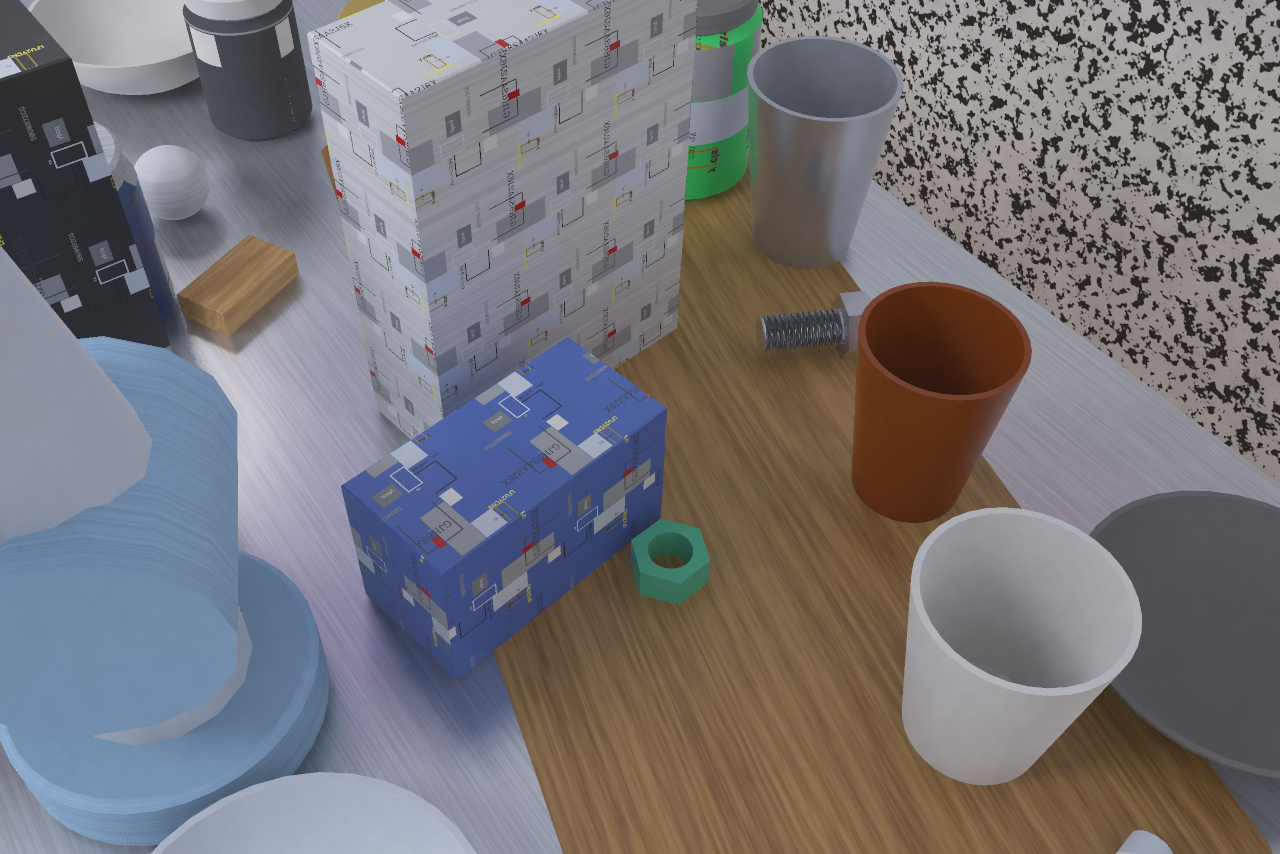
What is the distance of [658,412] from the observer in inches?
21.35

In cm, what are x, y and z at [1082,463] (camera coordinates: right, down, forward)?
(22.1, 1.8, 63.2)

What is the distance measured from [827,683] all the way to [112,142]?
0.429m

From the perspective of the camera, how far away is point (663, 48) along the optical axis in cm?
54.9

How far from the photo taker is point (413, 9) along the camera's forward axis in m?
0.501

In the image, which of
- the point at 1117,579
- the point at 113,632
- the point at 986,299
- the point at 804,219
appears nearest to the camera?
the point at 113,632

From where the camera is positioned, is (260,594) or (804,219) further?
(804,219)

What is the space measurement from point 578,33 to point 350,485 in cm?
20.3

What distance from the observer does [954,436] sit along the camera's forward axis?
54.6cm

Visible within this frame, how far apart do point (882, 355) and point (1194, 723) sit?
20.7 cm

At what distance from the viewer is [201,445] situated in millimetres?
439

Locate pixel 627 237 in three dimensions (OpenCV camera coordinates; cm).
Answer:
(-0.6, -9.1, 60.9)

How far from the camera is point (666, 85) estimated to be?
0.565m

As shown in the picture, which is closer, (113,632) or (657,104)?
(113,632)

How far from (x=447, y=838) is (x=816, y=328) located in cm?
32.8

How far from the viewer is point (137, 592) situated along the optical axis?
38.9 centimetres

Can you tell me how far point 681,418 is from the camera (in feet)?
2.118

